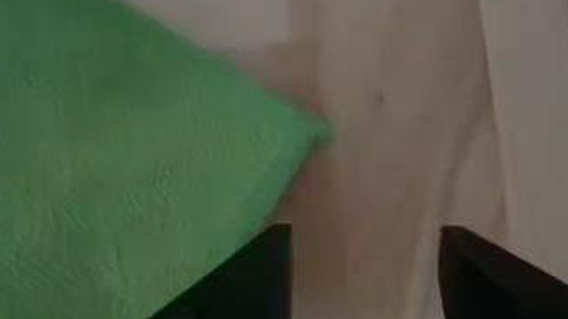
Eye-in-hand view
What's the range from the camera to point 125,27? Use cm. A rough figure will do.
15cm
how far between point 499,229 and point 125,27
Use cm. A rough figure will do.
12cm
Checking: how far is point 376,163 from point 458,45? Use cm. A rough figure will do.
4cm
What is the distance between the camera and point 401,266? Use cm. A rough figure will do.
16cm
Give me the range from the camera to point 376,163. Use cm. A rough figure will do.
16cm
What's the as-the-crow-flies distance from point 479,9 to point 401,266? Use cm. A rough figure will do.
8cm
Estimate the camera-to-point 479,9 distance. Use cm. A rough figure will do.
16cm
